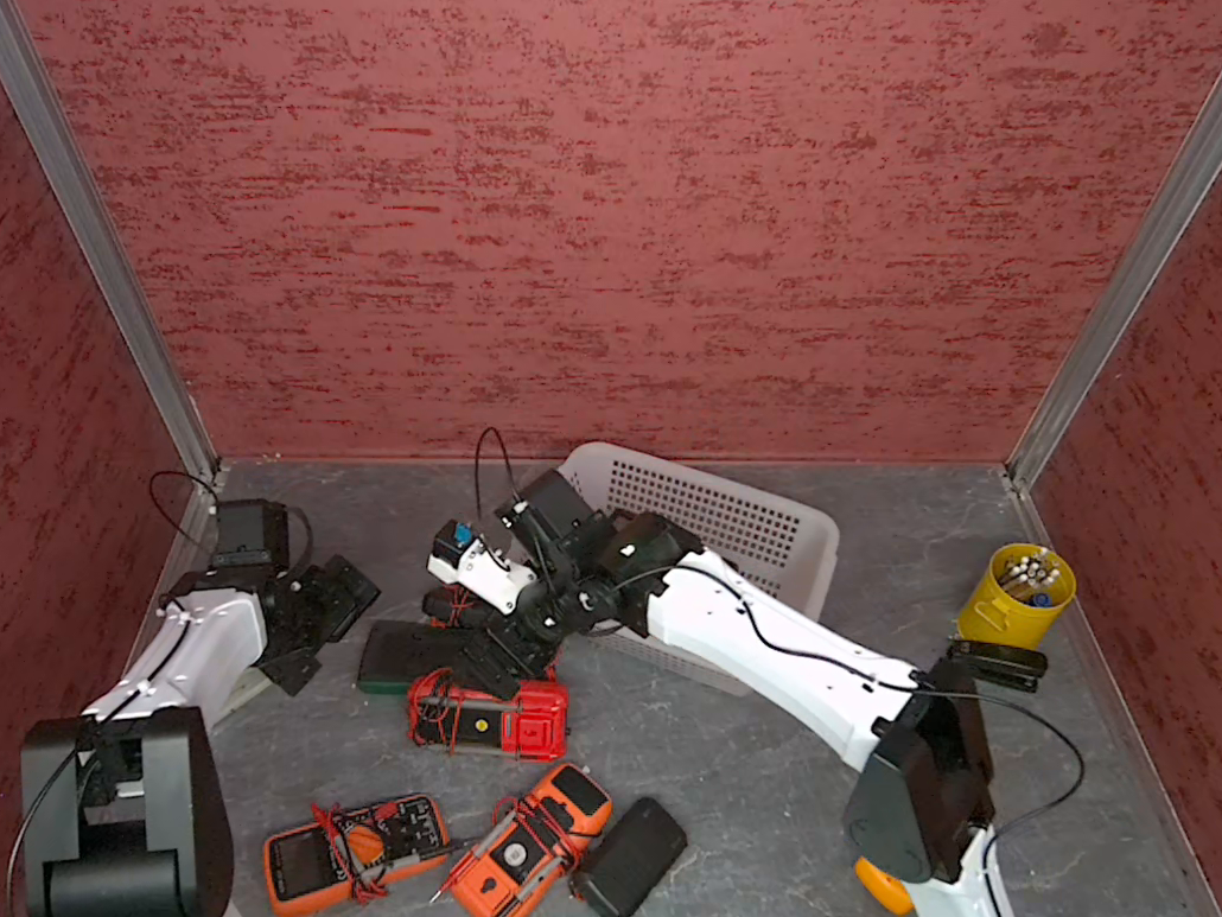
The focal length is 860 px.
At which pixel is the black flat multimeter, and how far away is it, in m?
(636, 852), 0.856 m
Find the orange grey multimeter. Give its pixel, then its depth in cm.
(328, 863), 82.9 cm
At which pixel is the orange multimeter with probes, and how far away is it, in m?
(529, 842), 0.845 m
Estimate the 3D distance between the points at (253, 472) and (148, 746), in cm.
81.7
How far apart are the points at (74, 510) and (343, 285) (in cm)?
40.2
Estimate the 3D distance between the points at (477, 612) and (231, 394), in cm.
48.6
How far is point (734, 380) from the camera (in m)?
1.15
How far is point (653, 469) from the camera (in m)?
1.11
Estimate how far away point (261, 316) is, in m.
1.08
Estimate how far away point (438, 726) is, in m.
0.91
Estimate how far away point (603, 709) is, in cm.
99.0
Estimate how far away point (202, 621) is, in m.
0.61
